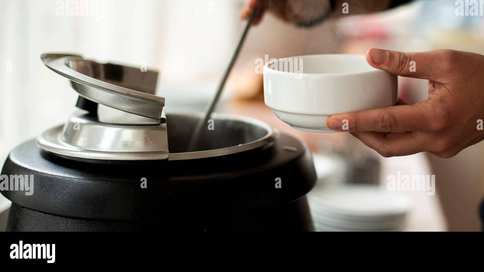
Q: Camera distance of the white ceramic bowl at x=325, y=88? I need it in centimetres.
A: 63.3 centimetres or so.
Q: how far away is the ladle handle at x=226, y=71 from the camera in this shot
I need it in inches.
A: The depth is 32.2 inches.
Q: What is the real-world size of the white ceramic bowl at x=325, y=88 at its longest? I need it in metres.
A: Estimated 0.115 metres.
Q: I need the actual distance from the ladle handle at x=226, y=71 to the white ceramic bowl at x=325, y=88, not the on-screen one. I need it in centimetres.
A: Estimated: 21.0 centimetres.
